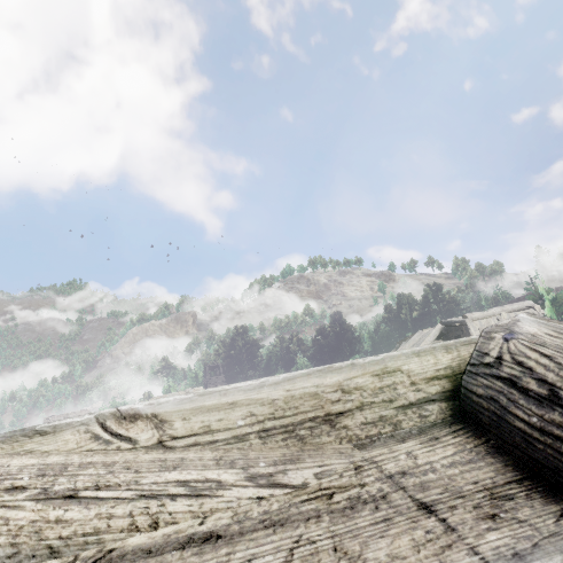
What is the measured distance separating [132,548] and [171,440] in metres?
0.29

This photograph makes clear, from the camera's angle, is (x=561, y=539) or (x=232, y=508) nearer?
(x=561, y=539)

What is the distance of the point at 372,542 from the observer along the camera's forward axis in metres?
0.93

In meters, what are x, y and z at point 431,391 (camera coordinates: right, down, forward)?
(0.56, 0.41, 1.38)

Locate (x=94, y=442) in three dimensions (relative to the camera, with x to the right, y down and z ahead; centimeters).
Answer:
(-59, 51, 122)

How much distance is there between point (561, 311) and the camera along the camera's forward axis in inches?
975

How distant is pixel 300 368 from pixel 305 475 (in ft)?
251

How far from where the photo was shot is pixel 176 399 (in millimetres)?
1283

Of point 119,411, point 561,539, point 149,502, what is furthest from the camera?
point 119,411

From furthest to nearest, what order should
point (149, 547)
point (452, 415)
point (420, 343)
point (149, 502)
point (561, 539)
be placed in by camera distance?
point (420, 343), point (452, 415), point (149, 502), point (149, 547), point (561, 539)

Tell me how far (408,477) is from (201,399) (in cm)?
69

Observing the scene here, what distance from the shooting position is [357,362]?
4.56 feet

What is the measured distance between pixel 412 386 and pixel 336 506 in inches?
20.4

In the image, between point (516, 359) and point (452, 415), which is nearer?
point (516, 359)

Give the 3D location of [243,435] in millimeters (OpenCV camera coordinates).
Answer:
(-124, 511, 1267)

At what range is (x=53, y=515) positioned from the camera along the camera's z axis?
1.05 m

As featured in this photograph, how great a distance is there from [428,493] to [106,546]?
878 mm

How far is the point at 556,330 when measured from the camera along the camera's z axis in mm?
1187

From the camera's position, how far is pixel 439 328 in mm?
22578

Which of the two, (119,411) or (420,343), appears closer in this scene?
(119,411)

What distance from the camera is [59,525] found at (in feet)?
3.43

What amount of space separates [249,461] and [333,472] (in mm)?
260

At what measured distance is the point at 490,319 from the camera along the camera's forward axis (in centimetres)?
2077
